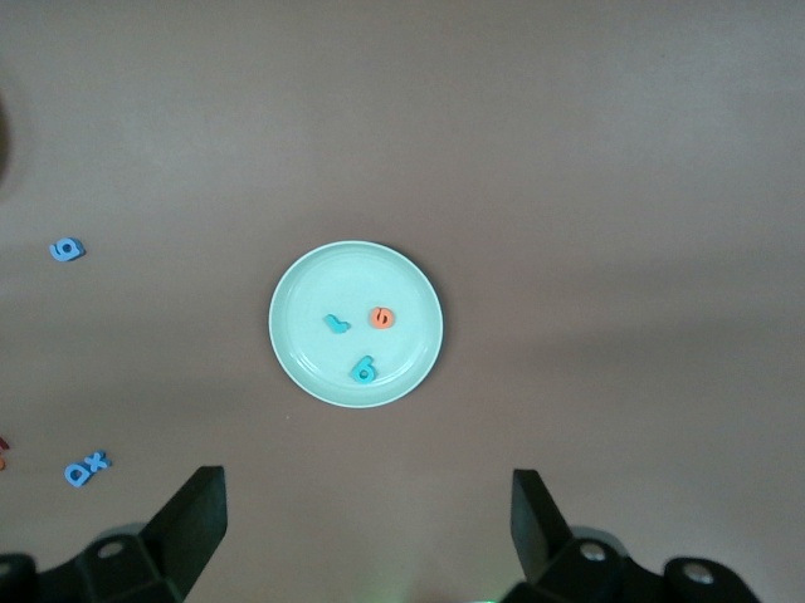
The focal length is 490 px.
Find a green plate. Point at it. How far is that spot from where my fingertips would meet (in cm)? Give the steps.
Where the fingertips would meet: pixel (373, 480), depth ≈ 16.4 cm
Green plate: pixel (302, 339), depth ≈ 57.8 cm
Ahead = object depth − fingertip depth = 57.8 − 16.4 = 41.4 cm
Right of the fingertips ≈ -11.2 cm
Down from the fingertips ≈ -1.7 cm
Total distance = √(ahead² + right² + down²) = √(41.4² + (-11.2)² + (-1.7)²) = 42.9 cm
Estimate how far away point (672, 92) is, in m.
0.507
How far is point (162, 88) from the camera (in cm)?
52.6
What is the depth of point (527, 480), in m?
0.137
